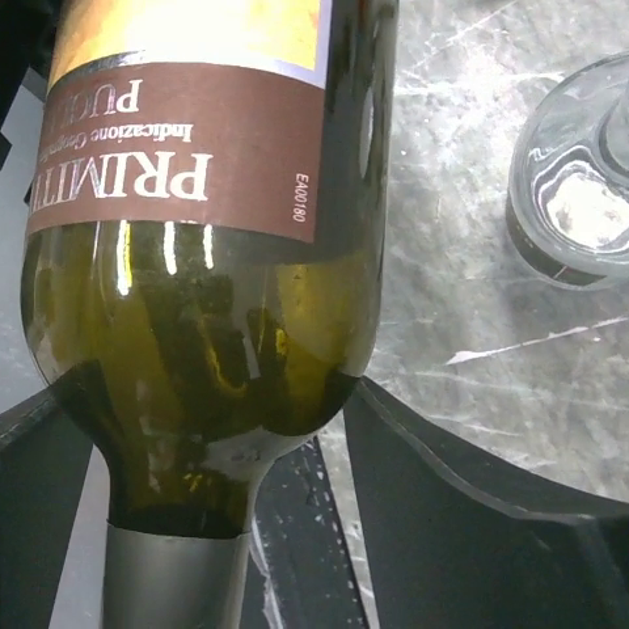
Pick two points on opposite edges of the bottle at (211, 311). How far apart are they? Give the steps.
Physical size: about 7.2 cm
Opposite edges: (22, 301), (377, 321)
Apparent size = sqrt((377 - 22)^2 + (321 - 301)^2) = 356 px
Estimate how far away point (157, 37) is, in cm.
9.9
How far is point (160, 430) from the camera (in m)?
0.10
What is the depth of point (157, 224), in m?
0.10
